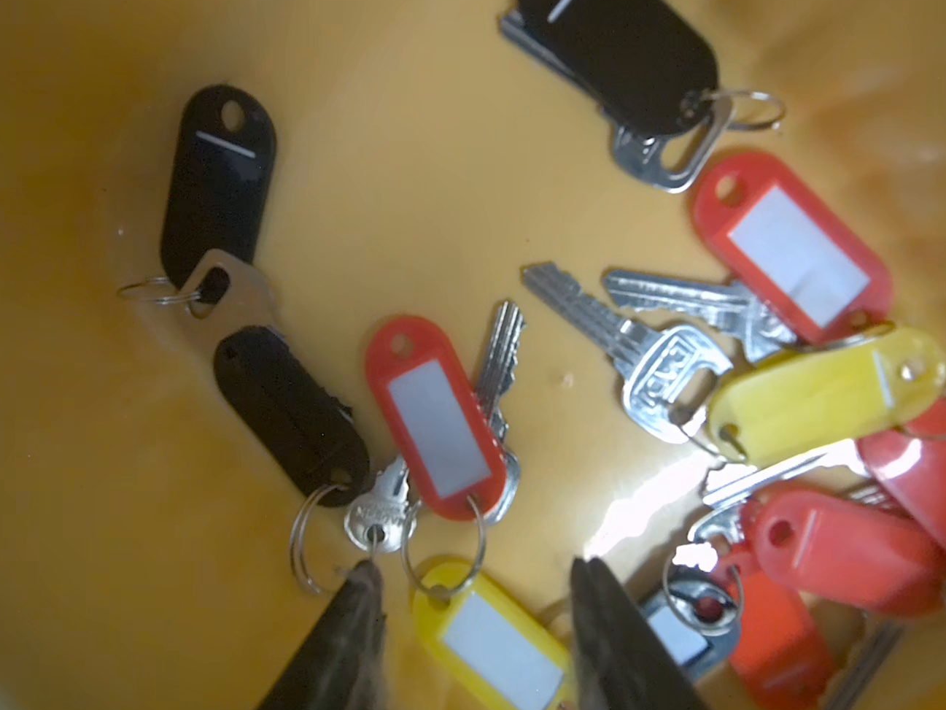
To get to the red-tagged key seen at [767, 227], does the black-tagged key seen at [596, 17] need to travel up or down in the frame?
Down.
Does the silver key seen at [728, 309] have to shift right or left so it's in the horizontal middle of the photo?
Left.
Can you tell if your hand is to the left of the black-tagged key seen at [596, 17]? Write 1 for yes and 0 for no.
1
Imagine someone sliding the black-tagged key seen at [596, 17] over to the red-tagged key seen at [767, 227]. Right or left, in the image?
Right.
